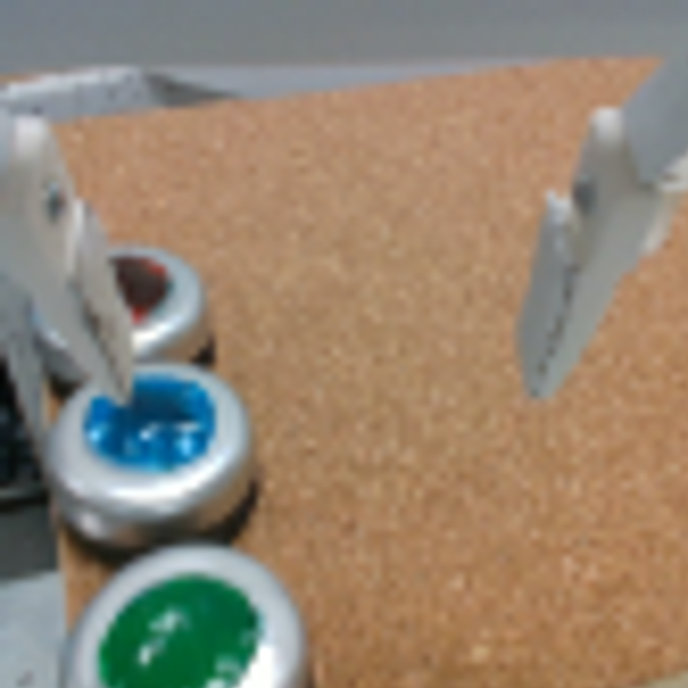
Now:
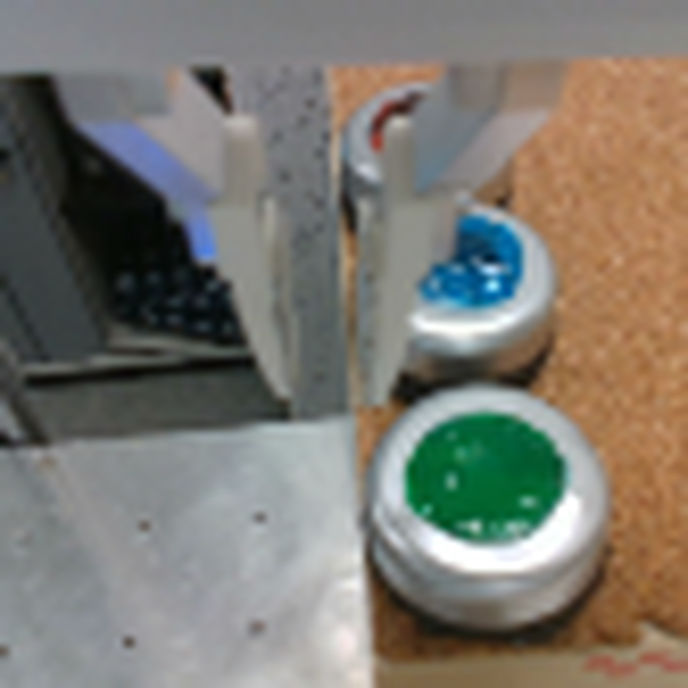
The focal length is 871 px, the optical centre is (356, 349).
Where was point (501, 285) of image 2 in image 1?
[195, 443]
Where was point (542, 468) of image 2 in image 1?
[236, 626]
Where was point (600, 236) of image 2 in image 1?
[302, 375]
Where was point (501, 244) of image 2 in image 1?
[193, 402]
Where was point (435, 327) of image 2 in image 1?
[131, 493]
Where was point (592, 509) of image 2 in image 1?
[285, 659]
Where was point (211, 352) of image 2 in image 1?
out of view
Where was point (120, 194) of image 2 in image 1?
out of view
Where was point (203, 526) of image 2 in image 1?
out of view
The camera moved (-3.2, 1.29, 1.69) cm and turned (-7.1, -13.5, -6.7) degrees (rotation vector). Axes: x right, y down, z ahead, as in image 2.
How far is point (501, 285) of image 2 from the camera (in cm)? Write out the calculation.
Same point in image 1: (195, 443)
Lens distortion: small
Without the rotation = (195, 443) rotated by (7.1, 13.5, 6.7) degrees = (399, 327)
Parallax in x = 399 − 501 = -102 px
Pixels from centre = 399 − 356 = 43 px
Depth = (focal length × move right − pixels from centre × move ahead) ÷ parallax = (871 × (-3.2) − 43 × 1.69) ÷ (-102) = (-2787.2 − 72.67) ÷ (-102) = -2859.87 ÷ (-102) = 28.0 cm
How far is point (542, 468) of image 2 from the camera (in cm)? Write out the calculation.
Same point in image 1: (236, 626)
Lens distortion: small
Without the rotation = (236, 626) rotated by (7.1, 13.5, 6.7) degrees = (418, 506)
Parallax in x = 418 − 542 = -124 px
Pixels from centre = 418 − 356 = 62 px
Depth = (focal length × move right − pixels from centre × move ahead) ÷ parallax = (871 × (-3.2) − 62 × 1.69) ÷ (-124) = (-2787.2 − 104.78) ÷ (-124) = -2891.98 ÷ (-124) = 23.3 cm
